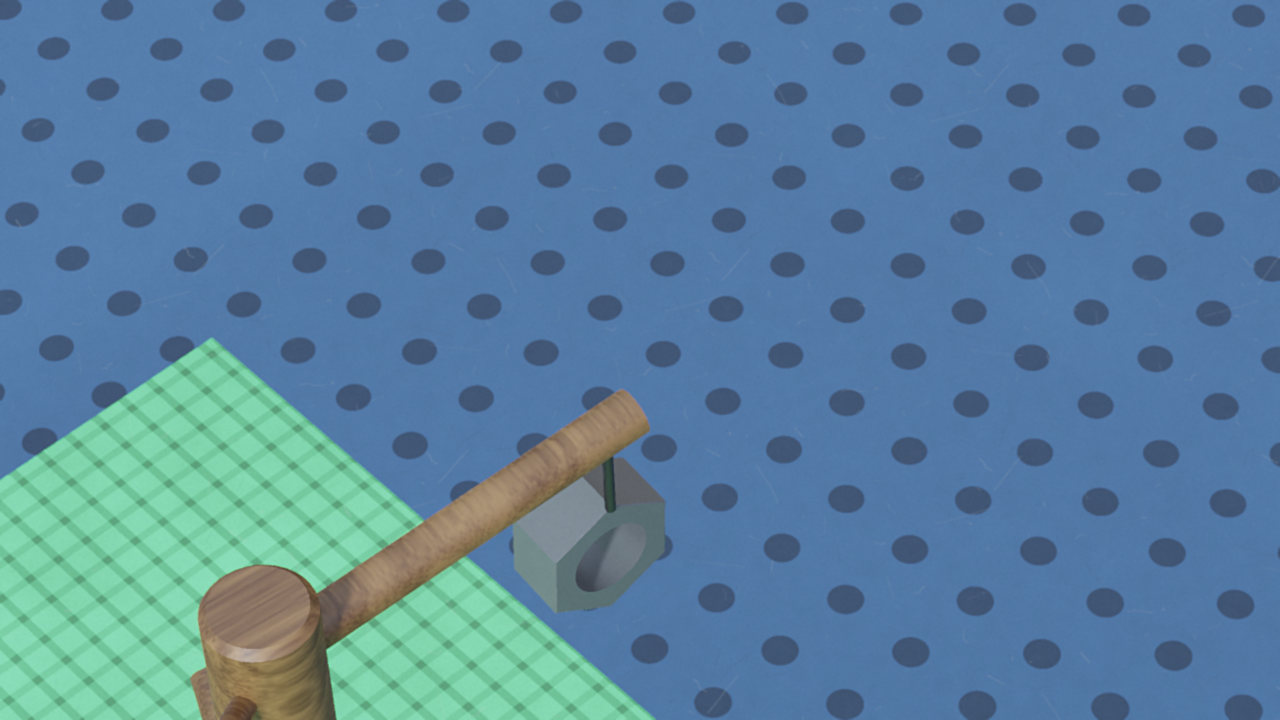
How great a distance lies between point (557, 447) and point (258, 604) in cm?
7.8

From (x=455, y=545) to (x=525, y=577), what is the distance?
60 mm

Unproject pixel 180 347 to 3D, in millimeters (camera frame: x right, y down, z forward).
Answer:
(-290, -8, 2505)

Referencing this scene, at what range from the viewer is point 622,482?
92.9 centimetres

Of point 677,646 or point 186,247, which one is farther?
point 186,247

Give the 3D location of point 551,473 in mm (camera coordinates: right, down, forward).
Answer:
(-20, 25, 887)

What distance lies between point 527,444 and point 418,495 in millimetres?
77

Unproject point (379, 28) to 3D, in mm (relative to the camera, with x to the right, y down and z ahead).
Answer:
(-177, -225, 2690)

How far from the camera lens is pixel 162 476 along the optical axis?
1537 millimetres

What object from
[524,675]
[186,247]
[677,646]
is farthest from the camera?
[186,247]

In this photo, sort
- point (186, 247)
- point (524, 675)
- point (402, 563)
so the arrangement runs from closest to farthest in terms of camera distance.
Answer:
point (402, 563) → point (524, 675) → point (186, 247)

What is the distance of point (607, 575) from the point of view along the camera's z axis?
37.04 inches

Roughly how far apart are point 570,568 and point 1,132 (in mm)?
1771

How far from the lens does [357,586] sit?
34.37 inches

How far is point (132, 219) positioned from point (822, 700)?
58.9 centimetres

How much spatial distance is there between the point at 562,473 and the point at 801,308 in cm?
162.9

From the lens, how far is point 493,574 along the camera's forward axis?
237.9cm

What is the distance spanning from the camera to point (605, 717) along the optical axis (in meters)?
1.46

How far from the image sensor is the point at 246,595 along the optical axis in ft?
2.82

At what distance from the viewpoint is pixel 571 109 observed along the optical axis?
263.4 cm

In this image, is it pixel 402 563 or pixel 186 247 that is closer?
pixel 402 563

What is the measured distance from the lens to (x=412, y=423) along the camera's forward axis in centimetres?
245.9
